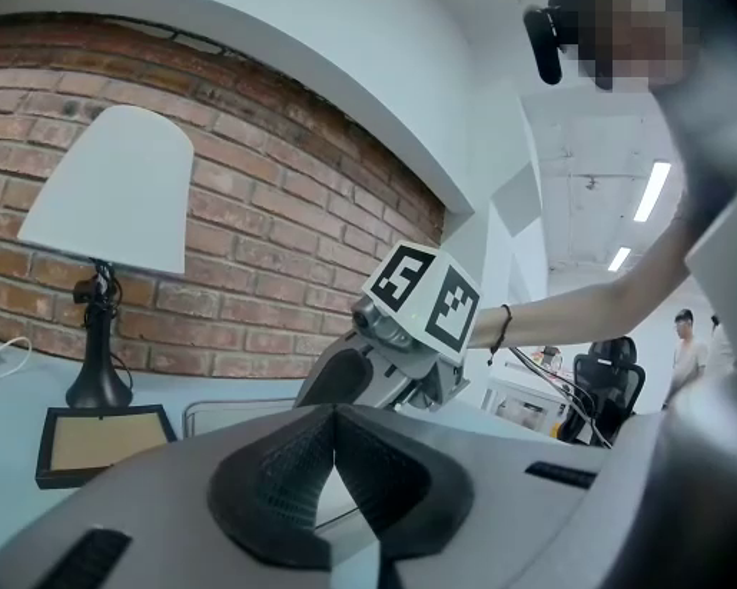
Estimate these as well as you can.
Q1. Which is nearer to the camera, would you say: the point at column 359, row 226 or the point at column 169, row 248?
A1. point at column 169, row 248

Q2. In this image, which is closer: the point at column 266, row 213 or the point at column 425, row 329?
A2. point at column 425, row 329

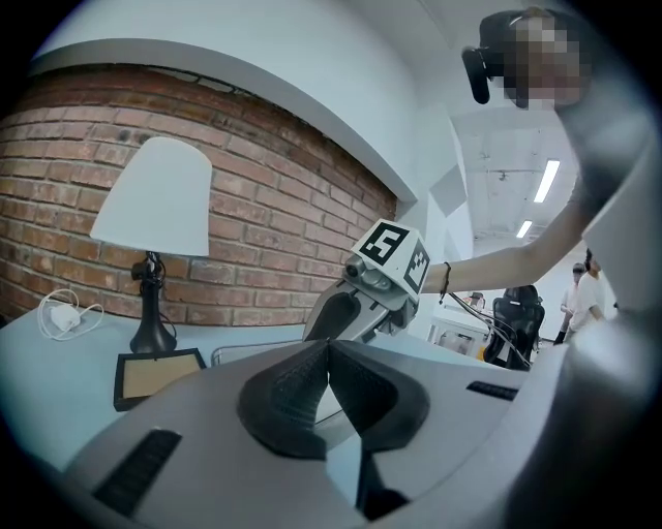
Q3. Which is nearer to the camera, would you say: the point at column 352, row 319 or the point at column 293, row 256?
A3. point at column 352, row 319

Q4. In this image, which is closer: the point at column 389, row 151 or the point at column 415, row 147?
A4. point at column 389, row 151

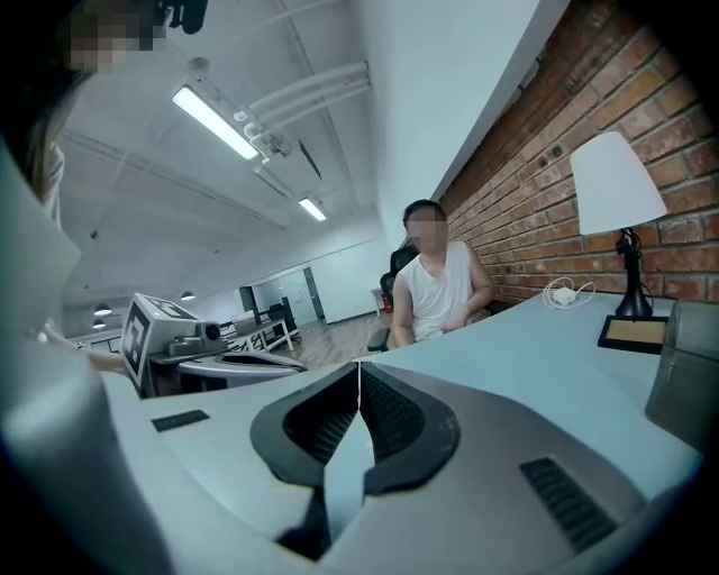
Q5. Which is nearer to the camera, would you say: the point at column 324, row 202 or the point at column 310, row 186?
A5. point at column 310, row 186

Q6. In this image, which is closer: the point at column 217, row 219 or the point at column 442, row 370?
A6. point at column 442, row 370

